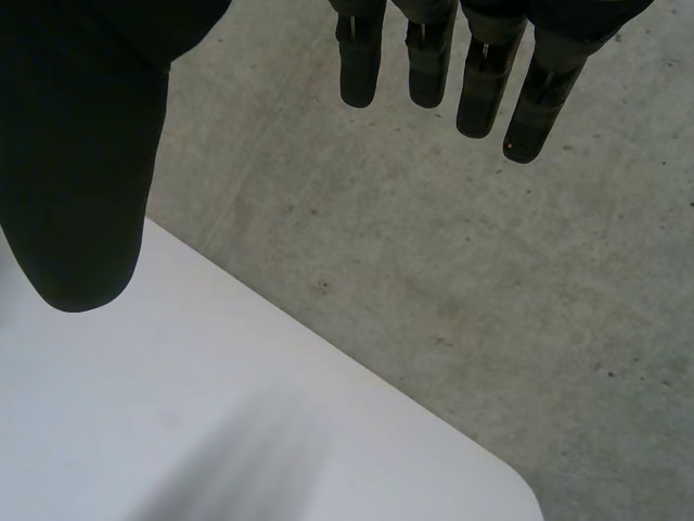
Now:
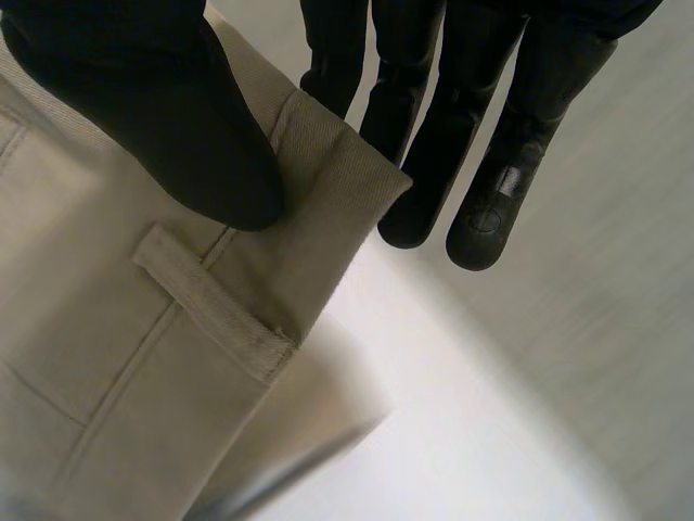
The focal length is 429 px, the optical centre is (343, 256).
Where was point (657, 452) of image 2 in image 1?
[530, 398]
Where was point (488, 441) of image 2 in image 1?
[401, 436]
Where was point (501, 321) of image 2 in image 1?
[388, 333]
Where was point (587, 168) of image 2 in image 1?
[414, 194]
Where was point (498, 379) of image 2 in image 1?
[400, 382]
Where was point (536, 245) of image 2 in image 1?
[396, 263]
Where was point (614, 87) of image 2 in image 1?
[414, 130]
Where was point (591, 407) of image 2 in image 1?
[476, 381]
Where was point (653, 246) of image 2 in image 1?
[477, 241]
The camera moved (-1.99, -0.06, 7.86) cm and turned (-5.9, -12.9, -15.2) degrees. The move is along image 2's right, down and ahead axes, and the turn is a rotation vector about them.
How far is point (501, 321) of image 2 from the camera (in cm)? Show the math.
Match in image 1: (388, 333)
Lens distortion: small
Corrected for the turn = (388, 333) rotated by (5.9, 12.9, 15.2) degrees = (470, 313)
Disparity in x = 470 - 501 = -31 px
Pixels from centre = 470 - 343 = 127 px
Depth = (focal length × move right - pixels from centre × move ahead) / disparity = (429 × (-1.99) - 127 × 7.86) / (-31) = (-853.71 - 998.22) / (-31) = -1851.93 / (-31) = 59.7 cm
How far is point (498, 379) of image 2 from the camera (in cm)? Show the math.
Match in image 1: (400, 382)
Lens distortion: small
Corrected for the turn = (400, 382) rotated by (5.9, 12.9, 15.2) degrees = (468, 364)
Disparity in x = 468 - 498 = -30 px
Pixels from centre = 468 - 343 = 125 px
Depth = (focal length × move right - pixels from centre × move ahead) / disparity = (429 × (-1.99) - 125 × 7.86) / (-30) = (-853.71 - 982.5) / (-30) = -1836.21 / (-30) = 61.2 cm
